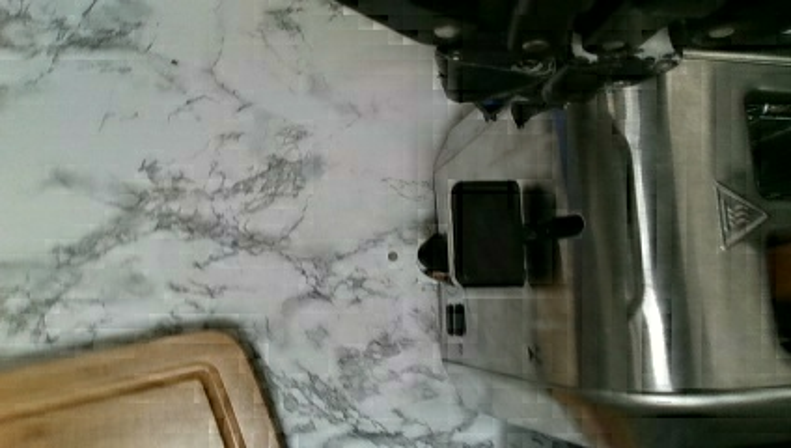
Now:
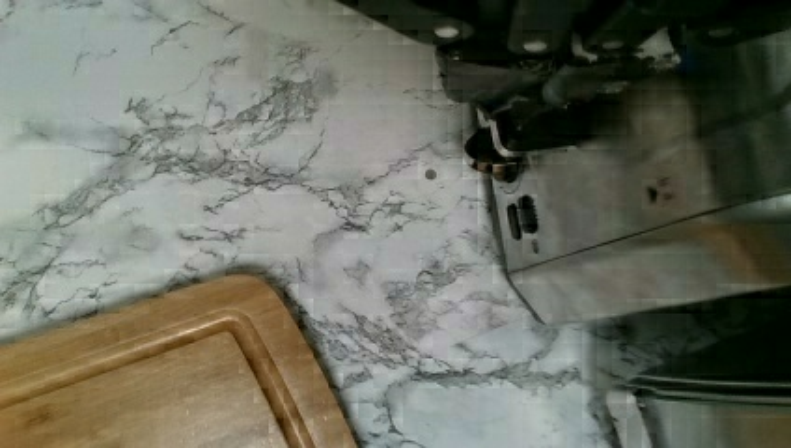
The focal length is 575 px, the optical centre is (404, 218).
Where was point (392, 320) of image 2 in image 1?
[340, 381]
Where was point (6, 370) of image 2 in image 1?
[11, 389]
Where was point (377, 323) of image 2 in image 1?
[327, 383]
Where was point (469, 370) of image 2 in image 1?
[399, 433]
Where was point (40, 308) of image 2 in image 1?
[45, 336]
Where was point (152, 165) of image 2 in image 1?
[154, 220]
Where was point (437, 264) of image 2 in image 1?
[386, 336]
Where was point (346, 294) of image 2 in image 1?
[304, 353]
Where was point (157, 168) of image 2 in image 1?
[159, 224]
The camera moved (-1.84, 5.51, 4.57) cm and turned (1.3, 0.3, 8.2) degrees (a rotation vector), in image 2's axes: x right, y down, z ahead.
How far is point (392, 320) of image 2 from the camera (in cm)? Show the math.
Match in image 1: (340, 381)
Lens distortion: small
With the camera's turn undone = (340, 381) rotated by (-1.3, -0.3, -8.2) degrees = (362, 403)
Parallax in y = 403 - 320 = 83 px
Pixels from centre = 403 - 218 = 185 px
Depth = (focal length · move down - pixels from centre · move ahead) / parallax = (575 · 5.51 - 185 · 4.57) / 83 = (3168.25 - 845.45) / 83 = 2322.8 / 83 = 28.0 cm
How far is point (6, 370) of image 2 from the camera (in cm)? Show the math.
Match in image 1: (11, 389)
Lens distortion: small
With the camera's turn undone = (11, 389) rotated by (-1.3, -0.3, -8.2) degrees = (33, 459)
Parallax in y = 459 - 370 = 89 px
Pixels from centre = 459 - 218 = 241 px
Depth = (focal length · move down - pixels from centre · move ahead) / parallax = (575 · 5.51 - 241 · 4.57) / 89 = (3168.25 - 1101.37) / 89 = 2066.88 / 89 = 23.2 cm
